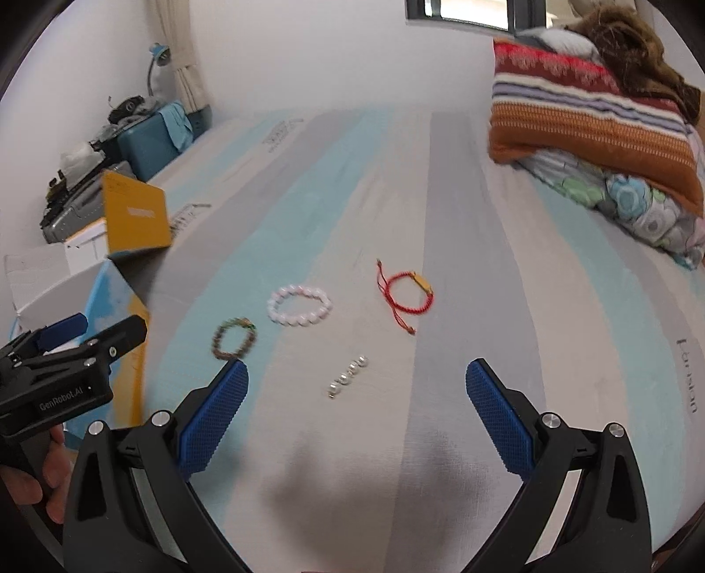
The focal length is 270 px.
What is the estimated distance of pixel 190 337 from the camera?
0.966ft

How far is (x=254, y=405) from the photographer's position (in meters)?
0.239

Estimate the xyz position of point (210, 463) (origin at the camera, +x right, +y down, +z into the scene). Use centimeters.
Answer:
(-14.7, 17.4, 19.5)

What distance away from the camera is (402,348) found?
0.278 meters

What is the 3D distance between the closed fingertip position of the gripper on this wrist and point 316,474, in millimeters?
148

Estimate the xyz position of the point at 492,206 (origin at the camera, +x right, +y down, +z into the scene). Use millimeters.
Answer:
(269, -164, 486)

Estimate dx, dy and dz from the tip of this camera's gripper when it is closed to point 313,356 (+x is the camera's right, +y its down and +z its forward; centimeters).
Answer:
(-5.0, 3.6, 14.7)

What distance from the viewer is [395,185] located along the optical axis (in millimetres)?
546

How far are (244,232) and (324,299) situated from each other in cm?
24.0

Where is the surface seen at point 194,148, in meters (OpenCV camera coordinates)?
(-0.677, -0.566, 0.850)

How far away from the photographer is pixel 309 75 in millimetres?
868

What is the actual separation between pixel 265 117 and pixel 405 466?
125.8 centimetres

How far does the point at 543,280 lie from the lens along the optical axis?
33.5 cm

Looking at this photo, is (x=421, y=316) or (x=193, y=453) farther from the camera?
(x=421, y=316)

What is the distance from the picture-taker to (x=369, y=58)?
2.576 ft

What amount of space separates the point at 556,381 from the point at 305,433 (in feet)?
0.887

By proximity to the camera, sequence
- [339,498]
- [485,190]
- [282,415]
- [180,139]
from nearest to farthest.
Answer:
[339,498]
[282,415]
[485,190]
[180,139]

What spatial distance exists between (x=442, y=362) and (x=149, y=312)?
0.415 metres

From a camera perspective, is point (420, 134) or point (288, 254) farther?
point (420, 134)

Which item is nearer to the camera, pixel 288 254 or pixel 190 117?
pixel 288 254

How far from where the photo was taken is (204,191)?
618 mm

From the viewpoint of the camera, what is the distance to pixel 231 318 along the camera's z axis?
1.031ft

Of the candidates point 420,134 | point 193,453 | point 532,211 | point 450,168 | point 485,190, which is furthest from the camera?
point 420,134

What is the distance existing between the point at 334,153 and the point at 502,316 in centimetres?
61.3

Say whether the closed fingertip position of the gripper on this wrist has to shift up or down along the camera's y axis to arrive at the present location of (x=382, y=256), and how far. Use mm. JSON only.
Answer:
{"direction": "up", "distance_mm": 80}

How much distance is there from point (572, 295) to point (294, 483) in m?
0.422

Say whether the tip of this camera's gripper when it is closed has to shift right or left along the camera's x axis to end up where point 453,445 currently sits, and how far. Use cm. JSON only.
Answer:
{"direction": "right", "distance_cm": 8.3}
